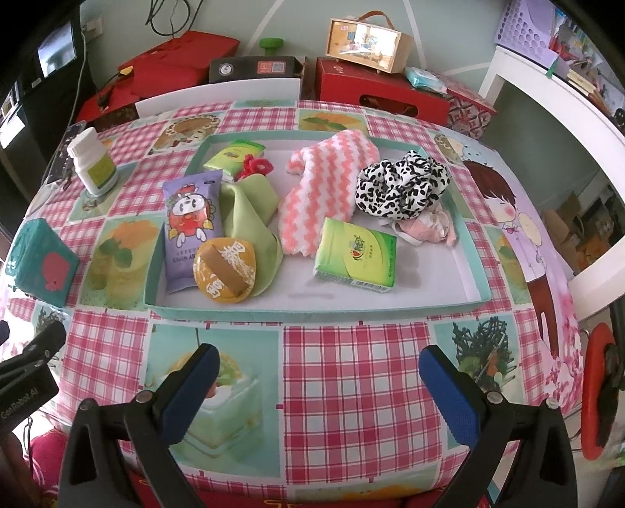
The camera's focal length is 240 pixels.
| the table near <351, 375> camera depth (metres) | 0.169 |
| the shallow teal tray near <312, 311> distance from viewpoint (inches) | 6.3 |
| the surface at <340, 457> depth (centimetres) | 13.5 |
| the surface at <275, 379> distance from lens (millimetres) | 162 |
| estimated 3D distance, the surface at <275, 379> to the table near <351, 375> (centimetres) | 5.6 |
